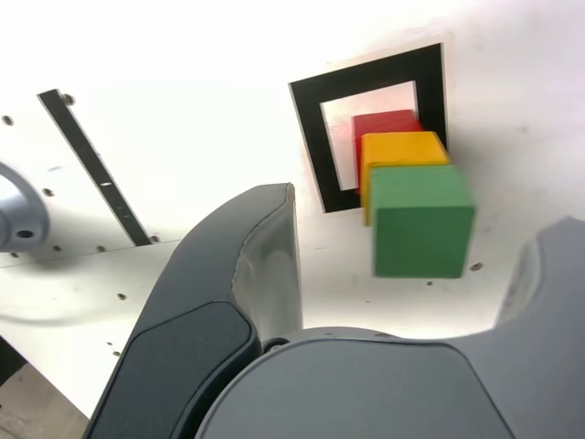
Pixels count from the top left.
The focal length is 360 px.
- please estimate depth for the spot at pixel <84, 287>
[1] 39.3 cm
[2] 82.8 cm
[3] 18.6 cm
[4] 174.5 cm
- 1
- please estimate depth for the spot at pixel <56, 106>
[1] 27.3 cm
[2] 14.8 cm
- 1
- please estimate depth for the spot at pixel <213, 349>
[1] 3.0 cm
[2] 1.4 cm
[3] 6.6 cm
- 3
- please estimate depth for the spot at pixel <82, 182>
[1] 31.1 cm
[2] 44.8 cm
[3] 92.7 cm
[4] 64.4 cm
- 1
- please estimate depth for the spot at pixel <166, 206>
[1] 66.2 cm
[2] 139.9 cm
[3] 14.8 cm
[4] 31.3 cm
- 4
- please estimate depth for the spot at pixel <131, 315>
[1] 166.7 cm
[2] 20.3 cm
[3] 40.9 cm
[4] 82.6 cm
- 3
